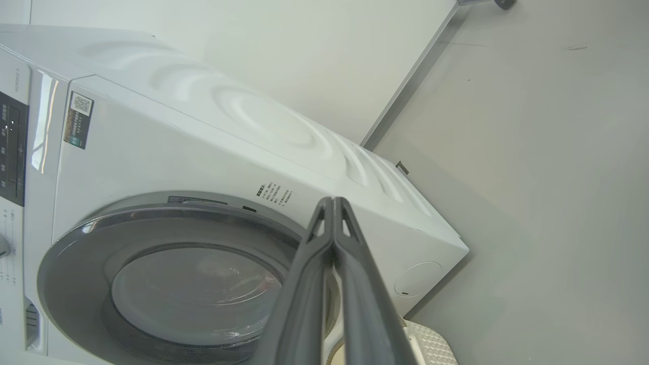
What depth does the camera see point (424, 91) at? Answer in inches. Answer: roughly 37.4 inches
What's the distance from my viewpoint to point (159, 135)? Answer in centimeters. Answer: roughly 31.4 centimeters
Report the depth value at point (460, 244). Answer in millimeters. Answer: roughly 508 millimeters
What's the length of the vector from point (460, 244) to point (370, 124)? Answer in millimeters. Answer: roughly 606 millimeters
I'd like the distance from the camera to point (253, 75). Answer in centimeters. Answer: roughly 83.8 centimeters
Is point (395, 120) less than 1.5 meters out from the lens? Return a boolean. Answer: true
